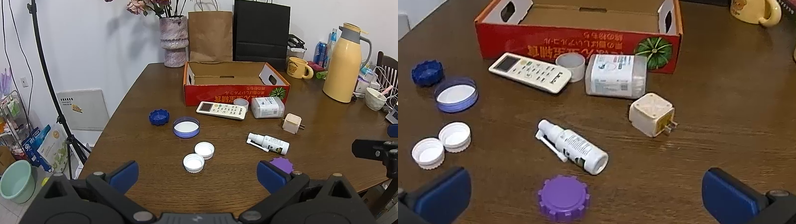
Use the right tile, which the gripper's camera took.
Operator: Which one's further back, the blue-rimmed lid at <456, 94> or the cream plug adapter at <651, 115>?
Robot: The blue-rimmed lid
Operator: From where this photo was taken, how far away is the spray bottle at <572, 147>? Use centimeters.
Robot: 39.3 cm
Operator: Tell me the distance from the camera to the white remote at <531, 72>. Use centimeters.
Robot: 52.2 cm
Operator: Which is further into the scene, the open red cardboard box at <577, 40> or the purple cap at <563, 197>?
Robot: The open red cardboard box
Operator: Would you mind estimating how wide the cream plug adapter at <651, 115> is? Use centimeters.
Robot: 6.2 cm
